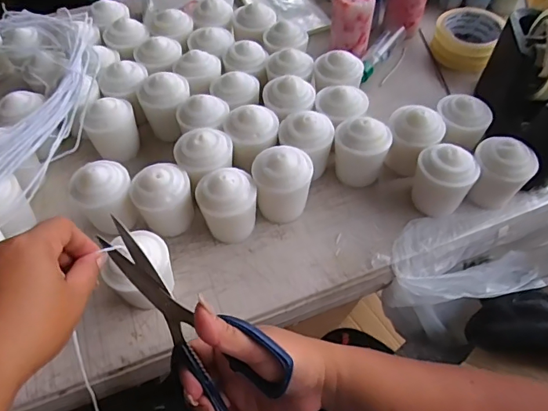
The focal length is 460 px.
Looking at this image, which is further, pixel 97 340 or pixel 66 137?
pixel 66 137

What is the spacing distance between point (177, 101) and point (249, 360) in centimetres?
31.1

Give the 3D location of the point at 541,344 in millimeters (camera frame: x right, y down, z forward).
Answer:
(304, 159, 520)

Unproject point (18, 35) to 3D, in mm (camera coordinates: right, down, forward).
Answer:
(-315, -209, 561)

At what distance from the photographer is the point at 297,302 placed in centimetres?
43.2

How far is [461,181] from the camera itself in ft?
1.42

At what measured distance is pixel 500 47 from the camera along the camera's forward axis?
0.53 metres

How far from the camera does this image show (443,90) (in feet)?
1.98

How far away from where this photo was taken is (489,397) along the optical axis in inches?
12.46

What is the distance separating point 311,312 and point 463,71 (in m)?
0.40

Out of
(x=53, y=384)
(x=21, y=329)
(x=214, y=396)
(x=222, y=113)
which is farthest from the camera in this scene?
(x=222, y=113)

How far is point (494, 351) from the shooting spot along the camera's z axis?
0.56 meters

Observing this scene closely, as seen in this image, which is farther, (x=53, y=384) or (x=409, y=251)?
(x=409, y=251)

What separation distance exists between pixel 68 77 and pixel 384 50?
0.40m

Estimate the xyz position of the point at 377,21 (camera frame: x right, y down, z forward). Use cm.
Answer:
(15.6, -27.6, 68.8)

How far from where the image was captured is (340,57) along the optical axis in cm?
52.9

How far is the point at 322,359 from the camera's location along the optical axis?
1.080 feet

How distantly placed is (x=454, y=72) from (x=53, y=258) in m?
0.56

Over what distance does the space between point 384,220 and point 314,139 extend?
4.46 inches

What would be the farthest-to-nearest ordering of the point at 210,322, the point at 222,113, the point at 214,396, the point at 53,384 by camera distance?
the point at 222,113
the point at 53,384
the point at 214,396
the point at 210,322

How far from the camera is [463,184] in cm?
43.5

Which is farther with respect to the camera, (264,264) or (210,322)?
(264,264)

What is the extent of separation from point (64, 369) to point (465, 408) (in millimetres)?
323
